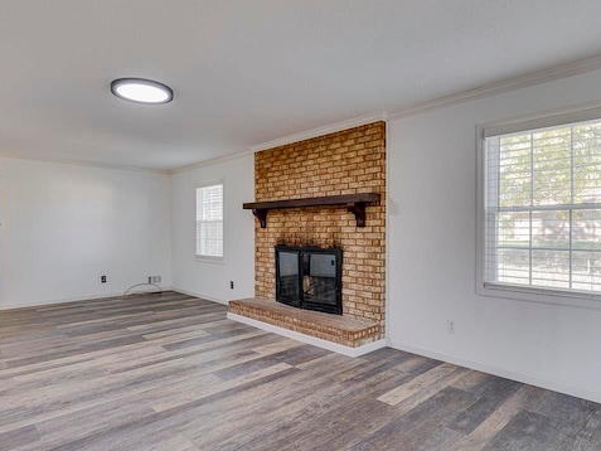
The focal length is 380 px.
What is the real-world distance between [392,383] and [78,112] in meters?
3.90

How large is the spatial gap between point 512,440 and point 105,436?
2.42 m

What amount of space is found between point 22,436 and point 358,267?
3163mm

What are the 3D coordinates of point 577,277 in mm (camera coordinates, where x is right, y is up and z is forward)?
(2062, -392, 2879)

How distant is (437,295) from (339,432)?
5.98 ft

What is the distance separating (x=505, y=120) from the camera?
3.22 meters

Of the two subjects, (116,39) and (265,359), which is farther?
(265,359)

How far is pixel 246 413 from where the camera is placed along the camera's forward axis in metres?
2.53

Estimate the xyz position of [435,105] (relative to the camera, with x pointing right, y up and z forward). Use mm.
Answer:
(1256, 1120, 3632)

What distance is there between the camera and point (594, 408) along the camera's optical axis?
104 inches

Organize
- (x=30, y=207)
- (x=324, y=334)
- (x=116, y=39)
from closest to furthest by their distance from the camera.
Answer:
(x=116, y=39) < (x=324, y=334) < (x=30, y=207)

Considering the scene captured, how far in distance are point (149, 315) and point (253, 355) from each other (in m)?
2.41

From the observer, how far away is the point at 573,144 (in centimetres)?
290

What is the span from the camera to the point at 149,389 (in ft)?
9.48

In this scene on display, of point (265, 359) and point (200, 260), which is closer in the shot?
point (265, 359)

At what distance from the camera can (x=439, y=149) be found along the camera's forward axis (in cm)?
364

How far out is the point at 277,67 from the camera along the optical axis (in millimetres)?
2870

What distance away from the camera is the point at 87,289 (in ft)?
21.6

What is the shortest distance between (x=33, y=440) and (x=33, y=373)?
4.00 feet

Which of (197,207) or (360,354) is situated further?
(197,207)

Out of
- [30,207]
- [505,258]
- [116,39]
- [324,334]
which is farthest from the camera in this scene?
[30,207]

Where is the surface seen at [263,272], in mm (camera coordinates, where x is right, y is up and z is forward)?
(-522, -676, 5411)

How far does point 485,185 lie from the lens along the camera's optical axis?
3338 mm
